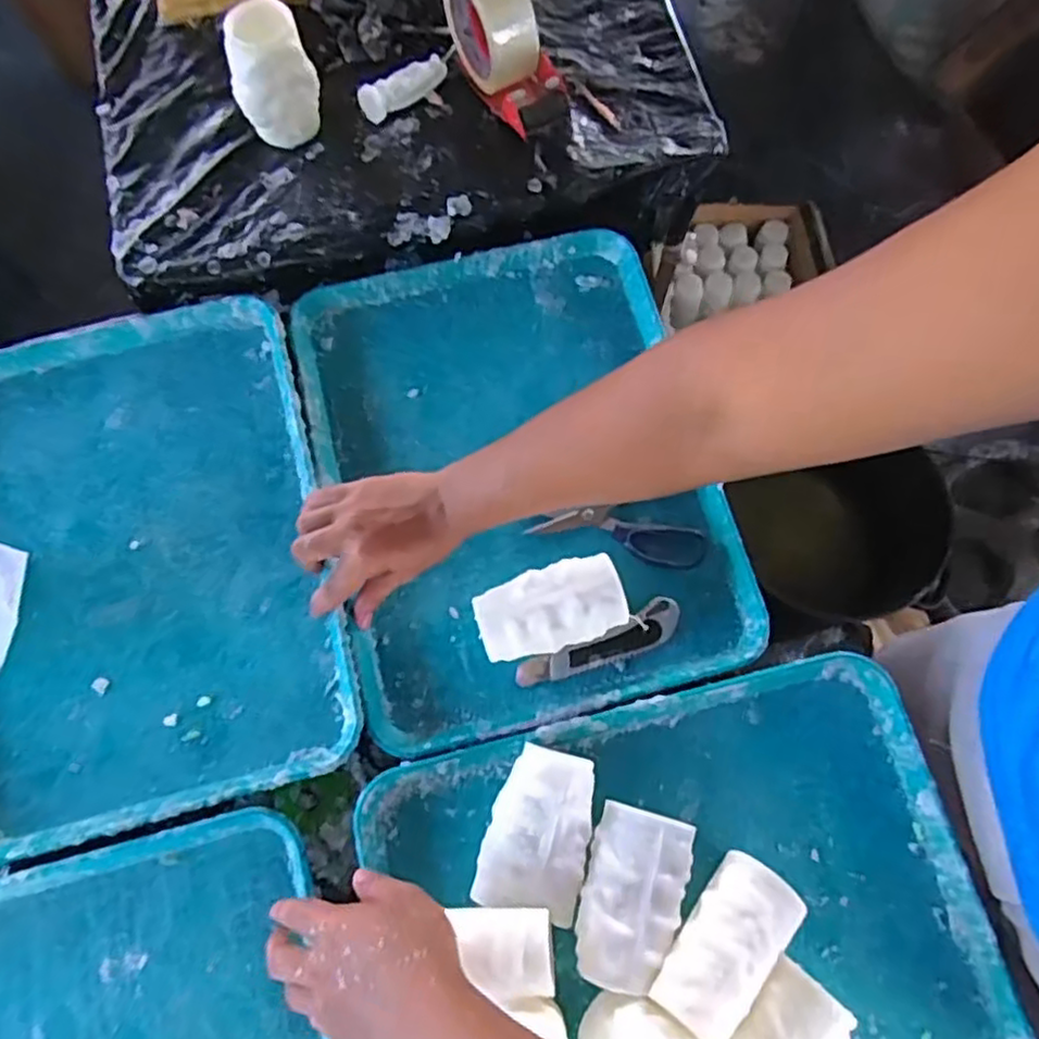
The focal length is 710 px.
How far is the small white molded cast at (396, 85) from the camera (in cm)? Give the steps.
Endpoints: (360, 109), (445, 62)
Real span: about 9.8 cm
Apparent span = sqrt((445 - 360)^2 + (109 - 62)^2) = 97 px
Distance = focal length * real span / apparent span = 710 * 9.8 / 97 = 71.7 cm
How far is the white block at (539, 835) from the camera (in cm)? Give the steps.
Endpoints: (560, 751), (521, 907)
Real span: about 12.2 cm
Apparent span = sqrt((560 - 521)^2 + (907 - 751)^2) = 161 px
Distance = focal length * real span / apparent span = 710 * 12.2 / 161 = 53.8 cm
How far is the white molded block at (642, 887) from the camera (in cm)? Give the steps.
Endpoints: (651, 812), (611, 992)
Real span: about 13.7 cm
Apparent span = sqrt((651 - 611)^2 + (992 - 812)^2) = 184 px
Distance = focal length * real span / apparent span = 710 * 13.7 / 184 = 52.9 cm
